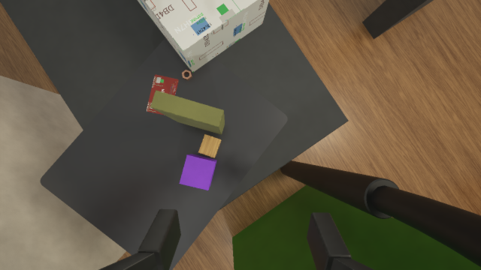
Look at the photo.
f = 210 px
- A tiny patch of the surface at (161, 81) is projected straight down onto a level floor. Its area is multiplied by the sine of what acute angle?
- Roughly 90 degrees.
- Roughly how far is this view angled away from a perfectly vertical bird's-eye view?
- Roughly 5 degrees.
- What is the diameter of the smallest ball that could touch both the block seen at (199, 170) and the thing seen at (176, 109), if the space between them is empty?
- Roughly 58 millimetres.
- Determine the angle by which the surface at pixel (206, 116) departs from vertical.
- Roughly 90 degrees.
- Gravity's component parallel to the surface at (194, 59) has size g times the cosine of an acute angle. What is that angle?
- Roughly 0 degrees.
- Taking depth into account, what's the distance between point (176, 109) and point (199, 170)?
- Roughly 151 millimetres.
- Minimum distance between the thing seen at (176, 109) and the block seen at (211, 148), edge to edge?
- Roughly 10 millimetres.
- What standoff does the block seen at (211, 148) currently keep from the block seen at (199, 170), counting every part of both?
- Roughly 6 millimetres.
